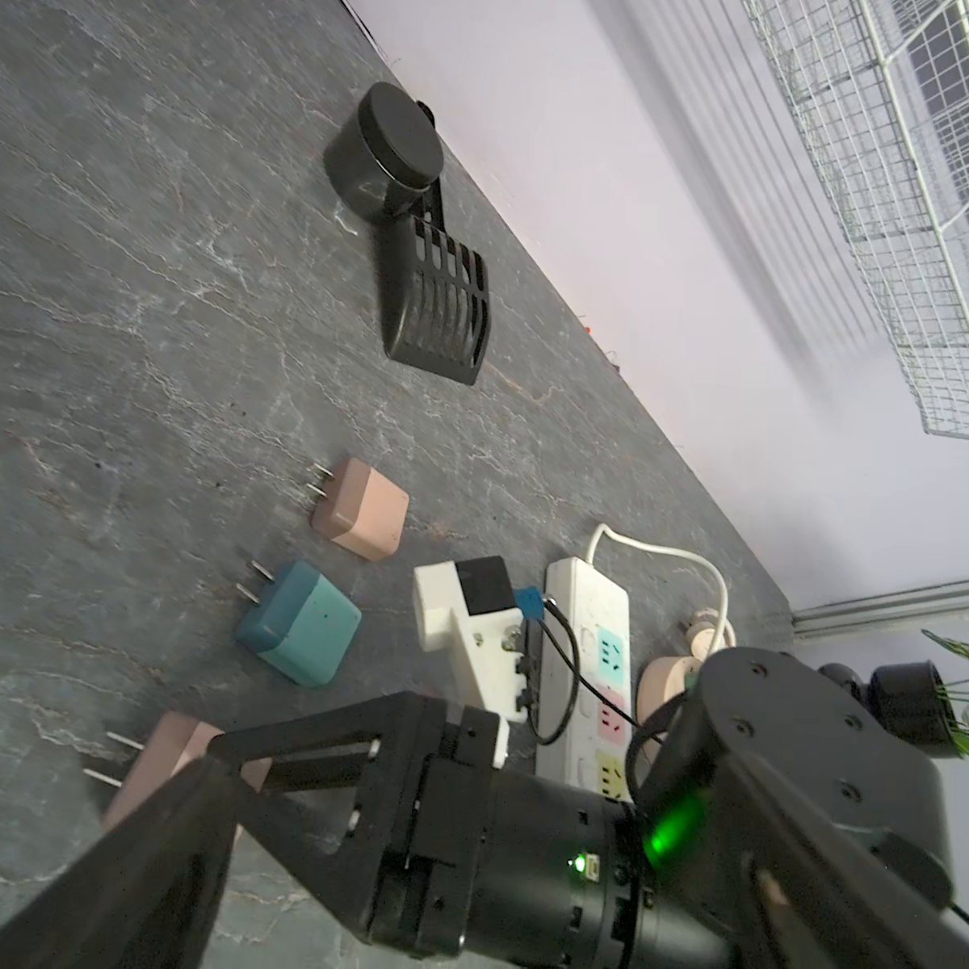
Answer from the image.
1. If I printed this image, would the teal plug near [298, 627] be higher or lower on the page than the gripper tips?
In the image, the teal plug near [298, 627] appears higher than the gripper tips.
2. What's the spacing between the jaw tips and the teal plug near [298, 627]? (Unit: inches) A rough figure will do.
The fingertips are 7 in from the teal plug near [298, 627].
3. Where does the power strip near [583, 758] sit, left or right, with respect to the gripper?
Pretty sure it's right.
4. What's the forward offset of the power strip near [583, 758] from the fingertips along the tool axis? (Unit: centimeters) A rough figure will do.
Looks like 18 cm.
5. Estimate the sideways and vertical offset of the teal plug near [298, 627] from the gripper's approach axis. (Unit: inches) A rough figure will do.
The alignment correction needed for the teal plug near [298, 627] in the end effector's frame is 3 in left and 3 in down.
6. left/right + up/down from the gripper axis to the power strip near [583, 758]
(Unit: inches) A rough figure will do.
The alignment correction needed for the power strip near [583, 758] in the gripper's frame is 3 in right and 9 in down.
